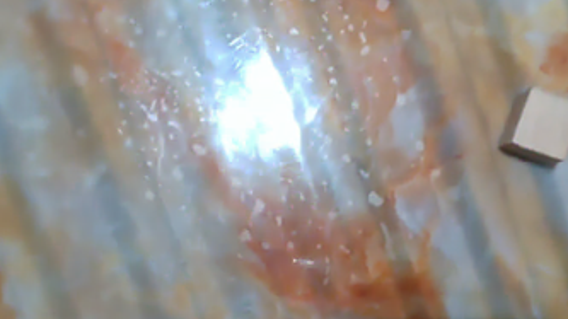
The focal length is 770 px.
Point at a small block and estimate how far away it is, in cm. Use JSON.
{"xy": [544, 115], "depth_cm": 39.7}
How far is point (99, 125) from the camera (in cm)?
41.5
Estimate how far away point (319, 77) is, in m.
0.419
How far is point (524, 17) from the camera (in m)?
0.421
